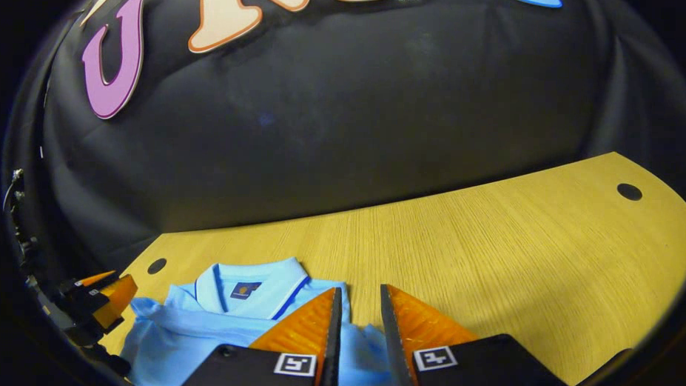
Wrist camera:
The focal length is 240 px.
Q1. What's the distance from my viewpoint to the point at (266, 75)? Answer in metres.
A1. 0.27 m

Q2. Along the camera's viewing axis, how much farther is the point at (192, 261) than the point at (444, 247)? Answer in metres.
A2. 0.09 m

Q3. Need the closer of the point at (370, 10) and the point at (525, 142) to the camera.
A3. The point at (370, 10)

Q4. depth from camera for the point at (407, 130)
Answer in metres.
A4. 0.31 m

